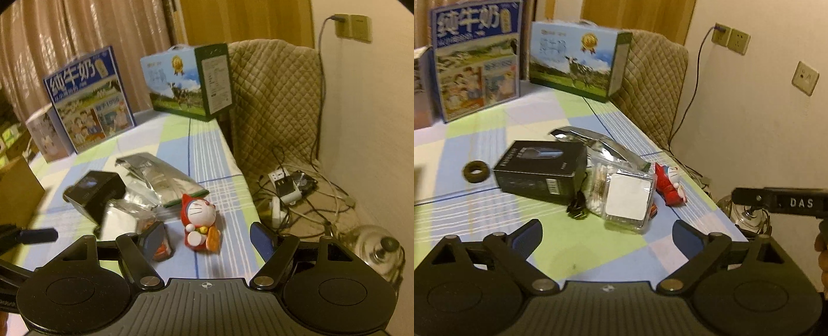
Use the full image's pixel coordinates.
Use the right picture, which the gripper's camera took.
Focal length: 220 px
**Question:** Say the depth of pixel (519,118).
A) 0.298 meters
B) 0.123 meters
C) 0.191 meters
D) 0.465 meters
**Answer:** D) 0.465 meters

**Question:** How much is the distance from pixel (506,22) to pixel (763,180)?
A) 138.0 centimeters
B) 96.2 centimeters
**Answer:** B) 96.2 centimeters

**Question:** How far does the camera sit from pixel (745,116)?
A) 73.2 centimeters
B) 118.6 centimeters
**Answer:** A) 73.2 centimeters

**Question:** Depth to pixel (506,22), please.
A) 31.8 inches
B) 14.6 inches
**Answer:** B) 14.6 inches

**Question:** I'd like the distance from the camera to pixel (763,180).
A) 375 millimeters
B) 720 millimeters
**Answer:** B) 720 millimeters

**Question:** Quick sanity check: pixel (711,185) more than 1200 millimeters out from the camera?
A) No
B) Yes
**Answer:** A) No

